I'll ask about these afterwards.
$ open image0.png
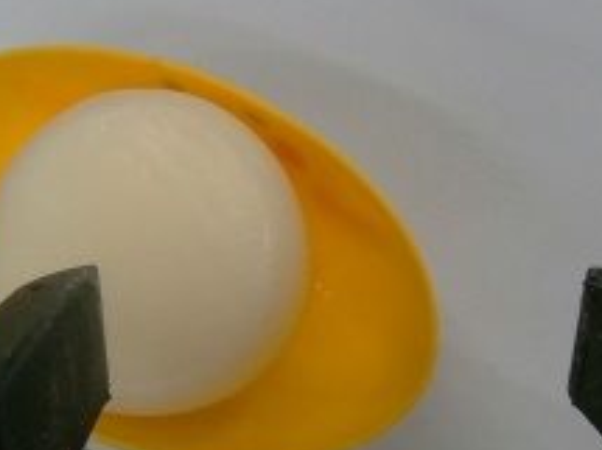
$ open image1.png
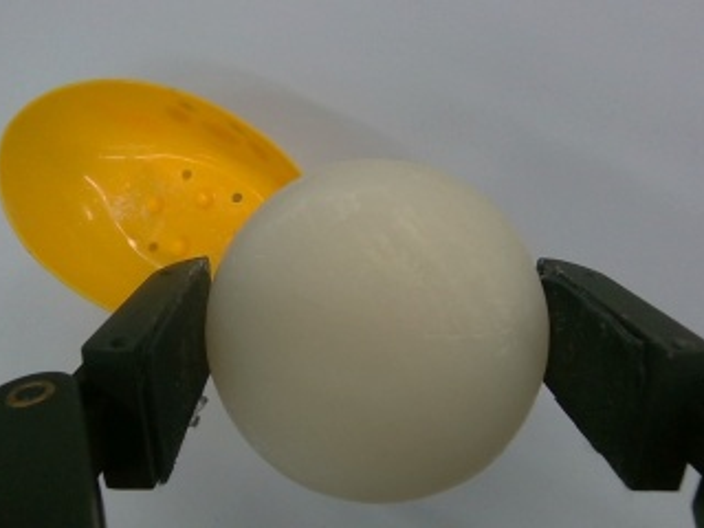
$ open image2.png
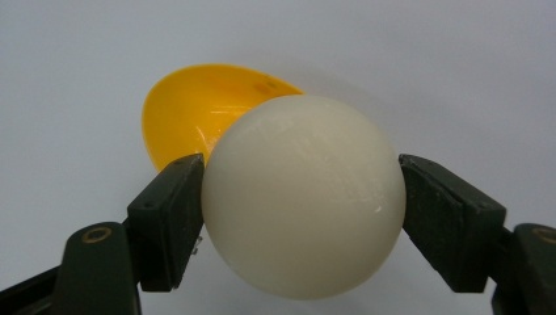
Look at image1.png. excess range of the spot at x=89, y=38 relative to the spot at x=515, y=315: 146 mm
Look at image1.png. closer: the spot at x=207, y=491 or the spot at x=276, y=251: The spot at x=276, y=251
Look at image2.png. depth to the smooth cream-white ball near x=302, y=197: 84 mm
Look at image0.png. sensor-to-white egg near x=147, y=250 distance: 113 mm
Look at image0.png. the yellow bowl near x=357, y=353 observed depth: 130 mm
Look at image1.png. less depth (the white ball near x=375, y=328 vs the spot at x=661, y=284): The white ball near x=375, y=328
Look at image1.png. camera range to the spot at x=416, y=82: 207 mm
